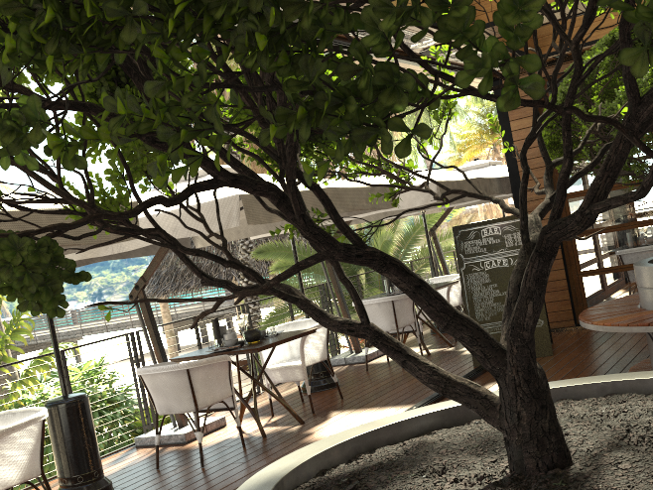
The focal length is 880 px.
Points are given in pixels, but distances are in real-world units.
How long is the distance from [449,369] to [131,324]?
35797 millimetres

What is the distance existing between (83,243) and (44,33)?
3823 mm

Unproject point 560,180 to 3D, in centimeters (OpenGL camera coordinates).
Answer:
(45, 13, -170)

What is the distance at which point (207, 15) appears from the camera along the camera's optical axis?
84 cm

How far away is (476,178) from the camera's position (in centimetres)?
974

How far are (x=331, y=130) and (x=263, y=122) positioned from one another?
870 mm

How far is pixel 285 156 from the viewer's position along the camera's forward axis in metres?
1.75

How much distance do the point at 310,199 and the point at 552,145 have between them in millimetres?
1930

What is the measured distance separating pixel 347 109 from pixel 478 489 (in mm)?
1253

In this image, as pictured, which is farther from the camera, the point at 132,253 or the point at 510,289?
the point at 132,253

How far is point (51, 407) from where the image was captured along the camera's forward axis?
606 centimetres

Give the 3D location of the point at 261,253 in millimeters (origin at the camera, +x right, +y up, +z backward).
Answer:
(-1249, -165, -16922)

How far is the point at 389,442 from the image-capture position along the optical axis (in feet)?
8.67

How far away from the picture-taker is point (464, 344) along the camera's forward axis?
6.38ft

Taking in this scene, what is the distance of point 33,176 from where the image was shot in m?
1.47

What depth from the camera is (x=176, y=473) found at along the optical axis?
6.38m

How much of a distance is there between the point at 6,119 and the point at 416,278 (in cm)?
111

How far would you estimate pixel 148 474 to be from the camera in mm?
6521

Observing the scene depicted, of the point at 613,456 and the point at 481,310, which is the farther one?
the point at 481,310

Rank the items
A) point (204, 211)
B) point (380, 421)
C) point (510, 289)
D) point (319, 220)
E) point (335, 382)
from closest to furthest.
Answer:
point (510, 289) < point (380, 421) < point (319, 220) < point (204, 211) < point (335, 382)

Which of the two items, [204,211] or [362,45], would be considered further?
[204,211]

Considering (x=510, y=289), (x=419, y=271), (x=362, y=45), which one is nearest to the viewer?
(x=362, y=45)

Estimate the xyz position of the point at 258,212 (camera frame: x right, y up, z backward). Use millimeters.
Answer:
(-462, 218, -5994)
